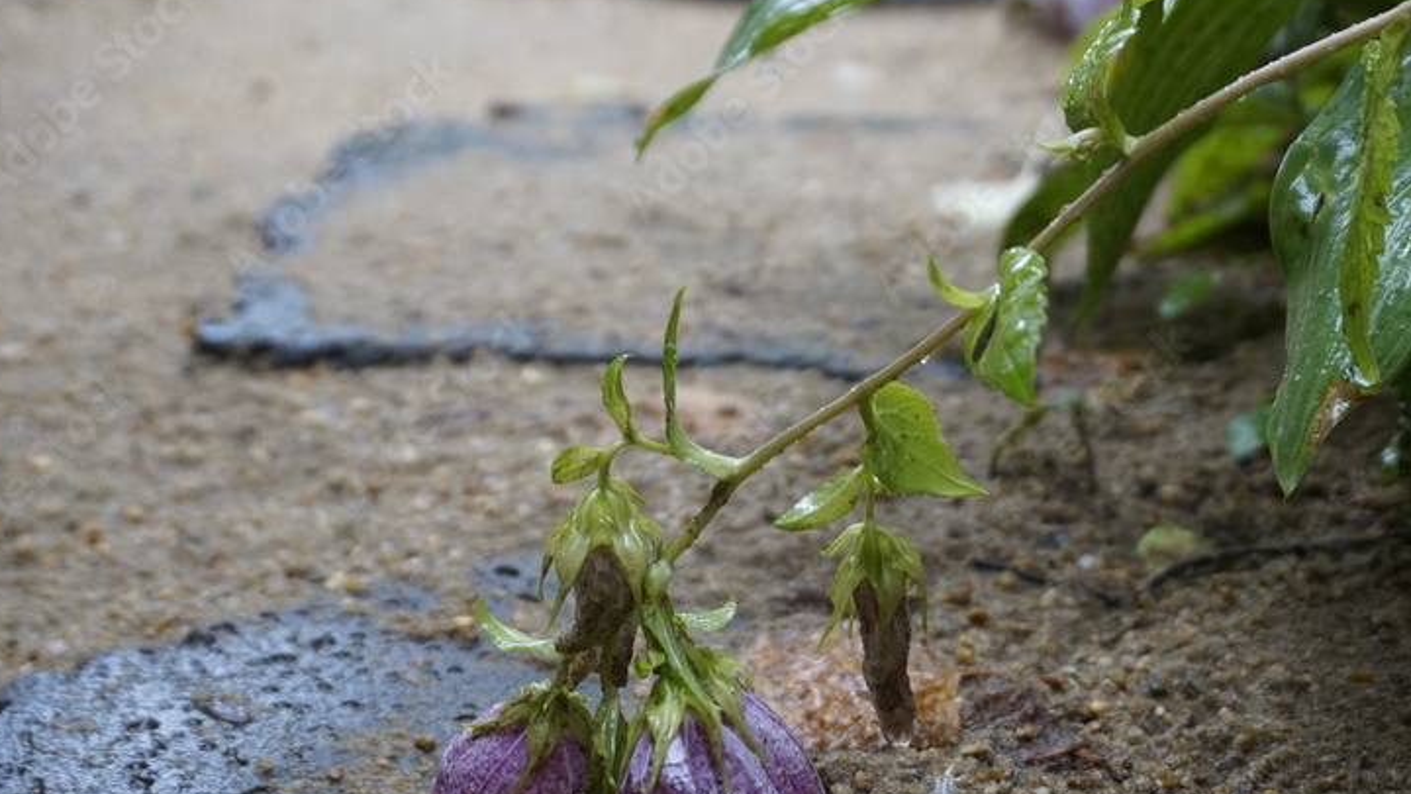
Between the point at (385, 745) and the plant stem @ (1141, 159), what's closest to the camera? Use a full sentence. -> Weighing the point at (385, 745) against the plant stem @ (1141, 159) for camera distance, the nearer is the plant stem @ (1141, 159).
I'd like to know the distance between the plant stem @ (1141, 159) and the green calyx @ (873, 571). Use a full sentence. -> In the real scene, the plant stem @ (1141, 159) and the green calyx @ (873, 571) are separated by 85 millimetres, point to point.
How much distance separates the camera from the green calyx @ (873, 571)? Use a full sentence. -> The estimated depth of the green calyx @ (873, 571) from the camera is 418 millimetres.
how about the point at (334, 598), is it farther than 1000 millimetres from the camera -> no
